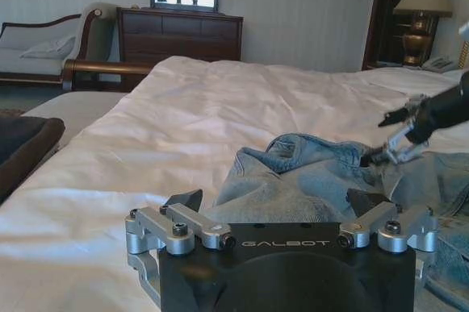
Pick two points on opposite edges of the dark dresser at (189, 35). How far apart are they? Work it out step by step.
Real size ≈ 112.2 cm
Edge pixels: (119, 35), (240, 35)
Size in pixels = 240 - 119 = 121 px
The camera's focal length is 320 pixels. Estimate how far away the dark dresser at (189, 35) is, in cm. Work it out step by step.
Distance = focal length * real size / size in pixels = 320 * 112.2 / 121 = 296.7 cm
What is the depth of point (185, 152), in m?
0.556
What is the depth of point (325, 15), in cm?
365.0
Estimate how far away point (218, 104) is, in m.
0.817
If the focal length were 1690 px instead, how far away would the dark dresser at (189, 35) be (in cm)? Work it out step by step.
Distance = focal length * real size / size in pixels = 1690 * 112.2 / 121 = 1567.1 cm
